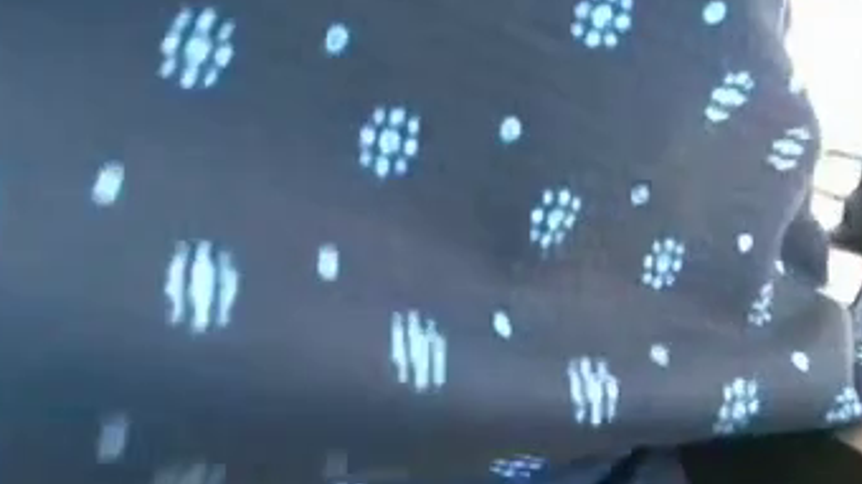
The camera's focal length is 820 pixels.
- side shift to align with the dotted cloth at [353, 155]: left 9 mm
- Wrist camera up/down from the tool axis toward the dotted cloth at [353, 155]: up
